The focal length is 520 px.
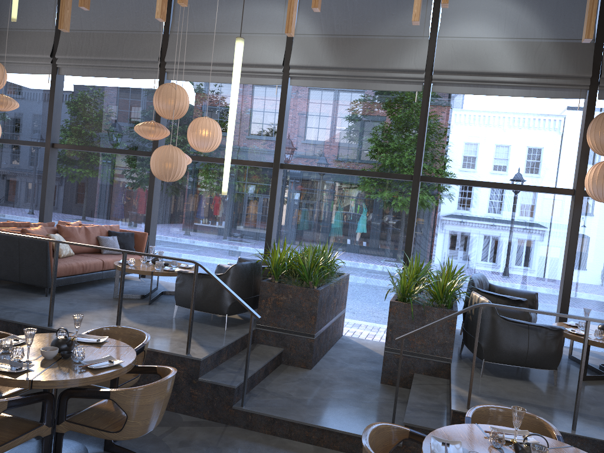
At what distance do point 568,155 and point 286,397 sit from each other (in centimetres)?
2135

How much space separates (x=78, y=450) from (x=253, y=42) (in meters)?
6.07

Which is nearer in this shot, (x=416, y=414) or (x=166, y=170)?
(x=416, y=414)

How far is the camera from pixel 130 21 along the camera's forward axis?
8481mm

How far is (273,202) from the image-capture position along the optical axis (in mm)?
7840

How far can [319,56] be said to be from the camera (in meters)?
7.60

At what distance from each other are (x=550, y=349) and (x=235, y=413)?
297 cm

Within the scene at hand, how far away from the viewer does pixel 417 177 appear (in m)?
7.27

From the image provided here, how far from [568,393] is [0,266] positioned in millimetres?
6519

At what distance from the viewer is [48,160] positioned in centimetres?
892

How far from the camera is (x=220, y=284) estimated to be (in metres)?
4.63

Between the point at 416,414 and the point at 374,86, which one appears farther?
the point at 374,86

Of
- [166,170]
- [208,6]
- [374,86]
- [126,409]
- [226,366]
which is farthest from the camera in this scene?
[208,6]

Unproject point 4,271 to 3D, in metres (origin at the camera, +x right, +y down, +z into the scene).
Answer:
(-3.70, 0.56, 6.50)

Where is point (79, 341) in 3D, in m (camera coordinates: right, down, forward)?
(-1.72, 0.89, 4.04)

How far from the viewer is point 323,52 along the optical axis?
24.9 ft

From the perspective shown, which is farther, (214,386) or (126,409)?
(214,386)

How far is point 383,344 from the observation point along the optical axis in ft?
23.9

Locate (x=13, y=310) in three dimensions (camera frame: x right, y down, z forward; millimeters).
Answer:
(-3081, 899, 5594)

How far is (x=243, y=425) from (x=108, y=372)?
5.06ft

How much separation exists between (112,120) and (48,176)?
65.6 ft

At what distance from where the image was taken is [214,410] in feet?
15.2

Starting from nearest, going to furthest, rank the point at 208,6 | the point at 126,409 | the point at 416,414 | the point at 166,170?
1. the point at 126,409
2. the point at 416,414
3. the point at 166,170
4. the point at 208,6
